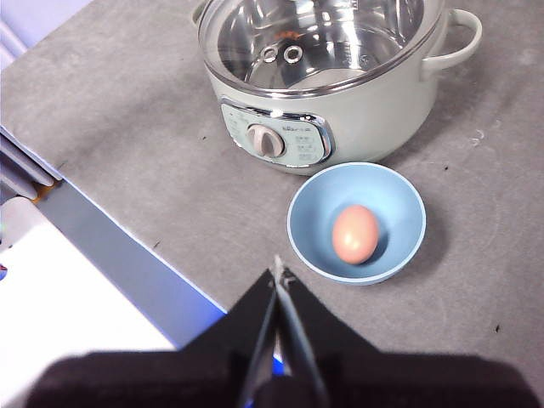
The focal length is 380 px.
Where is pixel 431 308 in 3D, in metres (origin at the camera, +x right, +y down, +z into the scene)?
(0.136, 0.094, 0.342)

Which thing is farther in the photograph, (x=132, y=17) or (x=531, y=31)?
(x=132, y=17)

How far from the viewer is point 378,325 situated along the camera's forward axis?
13.56 inches

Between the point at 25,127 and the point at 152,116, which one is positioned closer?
the point at 152,116

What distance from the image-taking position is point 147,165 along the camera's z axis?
508 mm

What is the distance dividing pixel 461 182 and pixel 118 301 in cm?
38.7

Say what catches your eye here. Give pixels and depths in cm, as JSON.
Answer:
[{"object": "brown egg", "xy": [355, 234], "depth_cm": 35.1}]

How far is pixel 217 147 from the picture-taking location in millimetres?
498

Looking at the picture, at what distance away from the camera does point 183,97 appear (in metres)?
0.563

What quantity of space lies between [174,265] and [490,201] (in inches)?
13.11

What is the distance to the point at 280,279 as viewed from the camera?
117mm

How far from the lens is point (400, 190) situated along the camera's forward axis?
14.09 inches

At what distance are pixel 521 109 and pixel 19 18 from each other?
149.6 centimetres

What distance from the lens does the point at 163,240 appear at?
0.441 m

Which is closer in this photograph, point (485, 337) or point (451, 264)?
point (485, 337)

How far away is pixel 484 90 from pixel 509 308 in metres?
0.256

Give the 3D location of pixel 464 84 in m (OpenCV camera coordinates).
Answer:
(0.222, -0.141, 0.460)

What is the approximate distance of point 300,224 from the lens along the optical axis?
0.366 meters
